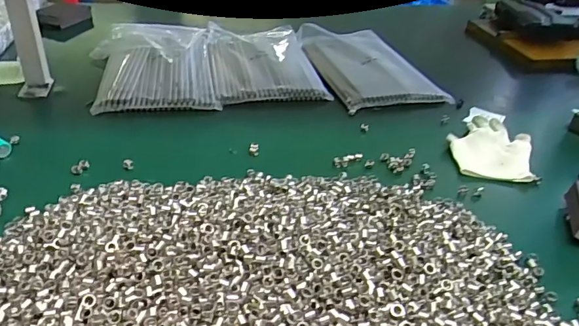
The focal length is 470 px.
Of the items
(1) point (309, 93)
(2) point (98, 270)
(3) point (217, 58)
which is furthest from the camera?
(3) point (217, 58)

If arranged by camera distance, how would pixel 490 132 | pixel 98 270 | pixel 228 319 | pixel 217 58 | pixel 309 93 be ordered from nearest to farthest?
1. pixel 228 319
2. pixel 98 270
3. pixel 490 132
4. pixel 309 93
5. pixel 217 58

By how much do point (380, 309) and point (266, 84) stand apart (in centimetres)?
47.3

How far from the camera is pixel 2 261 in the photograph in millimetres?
422

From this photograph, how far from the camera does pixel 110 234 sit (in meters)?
0.444

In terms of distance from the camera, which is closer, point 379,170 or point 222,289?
point 222,289

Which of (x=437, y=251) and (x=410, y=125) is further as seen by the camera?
(x=410, y=125)

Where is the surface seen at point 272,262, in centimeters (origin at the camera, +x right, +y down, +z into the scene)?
(-1.5, 9.0, 42.2)

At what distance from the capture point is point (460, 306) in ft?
1.298

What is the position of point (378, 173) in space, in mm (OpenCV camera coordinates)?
(115, 14, 609)

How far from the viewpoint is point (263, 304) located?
38.7 cm

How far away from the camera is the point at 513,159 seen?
0.633 m

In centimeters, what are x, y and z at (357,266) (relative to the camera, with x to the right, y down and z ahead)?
(6.2, 9.5, 42.8)

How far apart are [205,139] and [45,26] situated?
56.4 cm

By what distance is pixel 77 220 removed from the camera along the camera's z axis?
45.6 cm

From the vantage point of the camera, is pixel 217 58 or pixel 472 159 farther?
pixel 217 58

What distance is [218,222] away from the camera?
0.449 metres

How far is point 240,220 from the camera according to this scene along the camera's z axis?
0.454m

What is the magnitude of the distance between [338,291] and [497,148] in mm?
369

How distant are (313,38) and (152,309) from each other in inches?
28.67

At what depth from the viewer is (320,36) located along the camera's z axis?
0.991m

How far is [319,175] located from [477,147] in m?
0.231

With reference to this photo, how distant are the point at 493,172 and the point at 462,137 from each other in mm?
77
